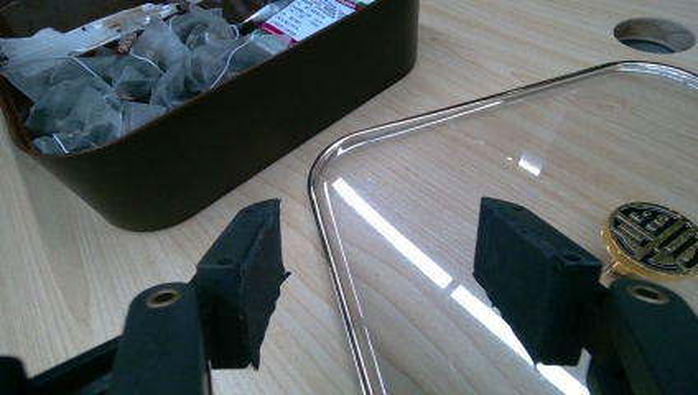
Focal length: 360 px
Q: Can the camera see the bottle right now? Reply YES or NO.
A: NO
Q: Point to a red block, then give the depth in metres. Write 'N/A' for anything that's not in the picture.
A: N/A
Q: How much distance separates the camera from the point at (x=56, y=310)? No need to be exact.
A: 0.18 m
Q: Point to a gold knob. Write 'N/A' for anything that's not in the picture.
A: (x=654, y=236)
